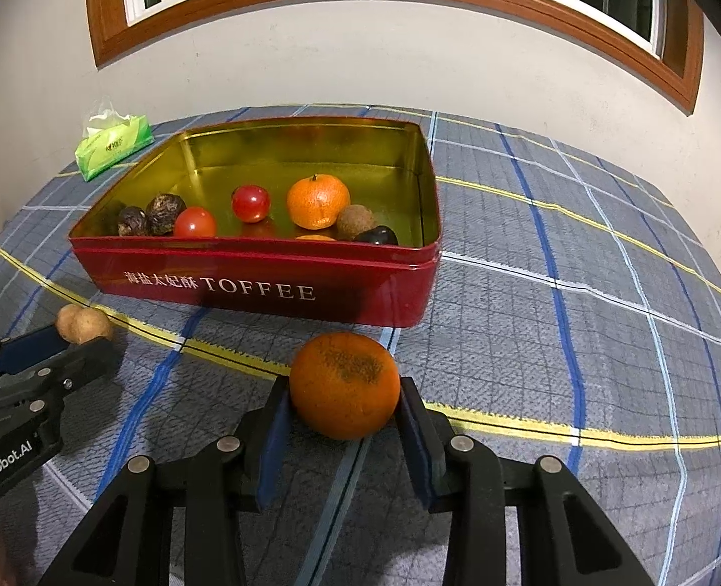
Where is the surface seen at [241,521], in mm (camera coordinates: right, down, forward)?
(-46, 90, 91)

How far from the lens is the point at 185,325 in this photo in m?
0.152

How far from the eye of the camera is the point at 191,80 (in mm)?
516

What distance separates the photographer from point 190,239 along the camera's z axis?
0.406 ft

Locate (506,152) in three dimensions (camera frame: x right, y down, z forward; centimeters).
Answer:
(18.8, -18.1, 33.5)

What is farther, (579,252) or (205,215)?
(579,252)

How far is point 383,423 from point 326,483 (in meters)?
0.037

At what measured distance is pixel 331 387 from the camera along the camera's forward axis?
0.315ft

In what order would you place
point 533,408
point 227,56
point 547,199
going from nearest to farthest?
1. point 533,408
2. point 547,199
3. point 227,56

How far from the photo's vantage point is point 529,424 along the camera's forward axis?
120 mm

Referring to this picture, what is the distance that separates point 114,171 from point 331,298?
17.07 inches

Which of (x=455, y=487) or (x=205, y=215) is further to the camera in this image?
(x=205, y=215)

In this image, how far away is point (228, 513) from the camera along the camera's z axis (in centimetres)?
4.9

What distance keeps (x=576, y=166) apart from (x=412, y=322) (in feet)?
1.333

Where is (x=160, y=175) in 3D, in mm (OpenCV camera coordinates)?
(-186, -113, 230)

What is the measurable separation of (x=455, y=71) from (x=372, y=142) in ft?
1.276

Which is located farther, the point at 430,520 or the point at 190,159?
the point at 190,159

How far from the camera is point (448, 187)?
0.841 feet

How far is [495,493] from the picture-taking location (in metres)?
0.054

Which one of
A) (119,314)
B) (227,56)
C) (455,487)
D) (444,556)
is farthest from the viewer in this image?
(227,56)

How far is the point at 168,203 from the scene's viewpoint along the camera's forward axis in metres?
0.197

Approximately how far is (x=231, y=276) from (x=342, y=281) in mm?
54

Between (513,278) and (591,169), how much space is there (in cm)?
36.9
